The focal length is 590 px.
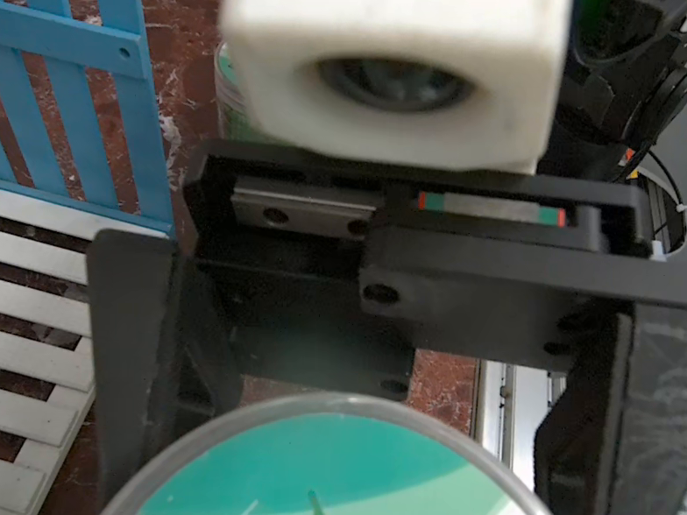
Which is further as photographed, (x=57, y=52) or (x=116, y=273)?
(x=57, y=52)

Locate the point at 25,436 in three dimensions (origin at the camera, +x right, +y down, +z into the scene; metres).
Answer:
(-0.164, 0.087, 0.292)

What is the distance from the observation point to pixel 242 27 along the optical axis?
66 mm

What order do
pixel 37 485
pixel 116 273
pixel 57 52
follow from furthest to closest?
pixel 57 52
pixel 37 485
pixel 116 273

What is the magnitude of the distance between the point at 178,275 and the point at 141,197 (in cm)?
27.3

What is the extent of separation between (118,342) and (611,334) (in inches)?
3.73

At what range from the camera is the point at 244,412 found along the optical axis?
9.8cm

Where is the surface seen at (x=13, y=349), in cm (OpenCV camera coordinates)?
(-18.5, 4.9, 32.1)

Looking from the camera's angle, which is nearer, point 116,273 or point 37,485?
point 116,273

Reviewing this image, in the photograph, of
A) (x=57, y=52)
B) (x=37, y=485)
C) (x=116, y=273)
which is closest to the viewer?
(x=116, y=273)

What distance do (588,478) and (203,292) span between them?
8.7 cm

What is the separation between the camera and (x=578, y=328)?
0.119m

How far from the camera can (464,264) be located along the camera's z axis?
0.114m

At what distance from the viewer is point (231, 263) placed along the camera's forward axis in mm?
137

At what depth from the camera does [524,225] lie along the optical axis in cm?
11.9

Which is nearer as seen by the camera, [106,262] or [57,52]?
[106,262]

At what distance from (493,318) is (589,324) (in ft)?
0.060

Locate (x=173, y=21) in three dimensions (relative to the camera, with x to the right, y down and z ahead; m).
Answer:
(-0.162, -0.205, 0.567)

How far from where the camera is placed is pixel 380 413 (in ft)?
0.322

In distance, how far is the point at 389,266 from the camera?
115 millimetres

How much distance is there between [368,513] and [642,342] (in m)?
0.056

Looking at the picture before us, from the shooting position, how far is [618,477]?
0.100m
